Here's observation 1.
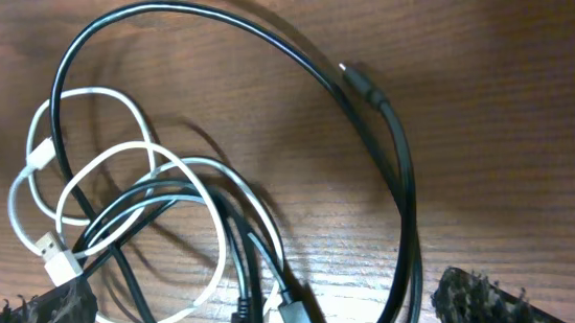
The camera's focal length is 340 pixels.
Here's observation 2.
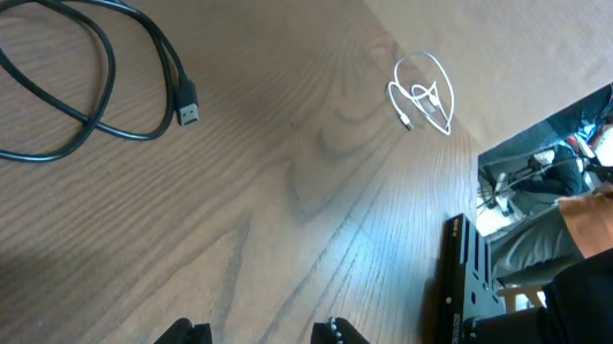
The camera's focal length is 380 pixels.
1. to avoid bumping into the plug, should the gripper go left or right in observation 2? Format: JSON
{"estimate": "right"}
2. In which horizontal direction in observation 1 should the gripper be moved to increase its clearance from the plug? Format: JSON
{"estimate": "right"}
